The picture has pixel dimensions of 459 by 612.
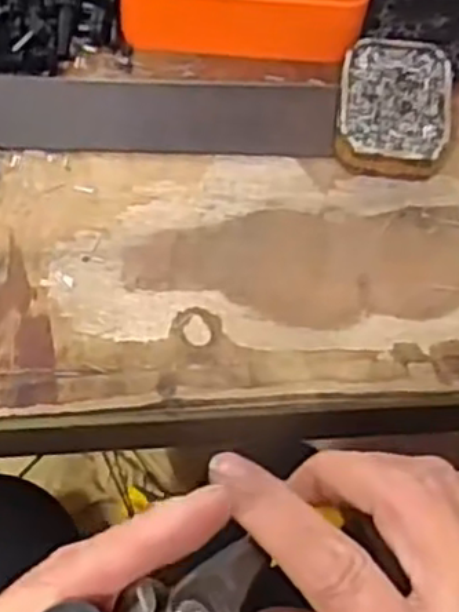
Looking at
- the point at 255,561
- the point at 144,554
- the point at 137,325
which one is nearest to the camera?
the point at 144,554

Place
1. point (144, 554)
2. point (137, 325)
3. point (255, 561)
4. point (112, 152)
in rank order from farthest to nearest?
point (112, 152) > point (137, 325) > point (255, 561) > point (144, 554)

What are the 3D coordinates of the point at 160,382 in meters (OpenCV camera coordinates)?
(-0.034, 0.038, 0.439)

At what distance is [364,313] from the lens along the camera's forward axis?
471 mm

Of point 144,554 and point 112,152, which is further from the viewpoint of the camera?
point 112,152

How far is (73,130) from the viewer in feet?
1.68

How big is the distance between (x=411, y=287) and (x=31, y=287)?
7.85 inches

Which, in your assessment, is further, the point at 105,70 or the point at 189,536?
the point at 105,70

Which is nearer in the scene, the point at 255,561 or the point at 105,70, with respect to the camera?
the point at 255,561

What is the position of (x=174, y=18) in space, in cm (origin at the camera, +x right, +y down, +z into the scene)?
(-3.4, -17.0, 54.6)

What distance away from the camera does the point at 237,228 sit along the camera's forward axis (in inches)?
19.47

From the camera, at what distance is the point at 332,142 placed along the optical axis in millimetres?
519

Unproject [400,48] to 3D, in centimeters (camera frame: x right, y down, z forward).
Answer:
(9.8, -14.8, 54.2)

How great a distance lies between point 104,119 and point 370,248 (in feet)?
0.54

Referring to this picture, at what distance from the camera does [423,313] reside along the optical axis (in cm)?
47.4

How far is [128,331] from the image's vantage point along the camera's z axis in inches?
17.80

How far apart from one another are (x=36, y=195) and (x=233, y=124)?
118 mm

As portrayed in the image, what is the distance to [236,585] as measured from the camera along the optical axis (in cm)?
23.3

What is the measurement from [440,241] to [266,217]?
0.10 meters

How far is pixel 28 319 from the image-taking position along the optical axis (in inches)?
17.74

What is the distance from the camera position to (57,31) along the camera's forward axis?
53.6 centimetres

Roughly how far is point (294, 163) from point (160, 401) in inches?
6.50

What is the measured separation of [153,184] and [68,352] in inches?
4.57
